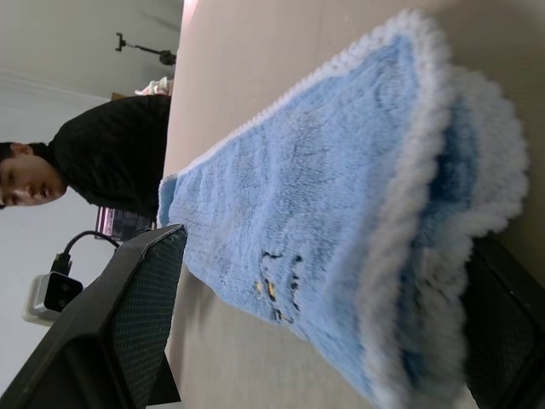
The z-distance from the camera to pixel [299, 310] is 90 millimeters.
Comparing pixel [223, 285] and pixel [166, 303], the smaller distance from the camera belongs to pixel [166, 303].
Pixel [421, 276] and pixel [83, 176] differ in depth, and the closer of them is pixel [421, 276].
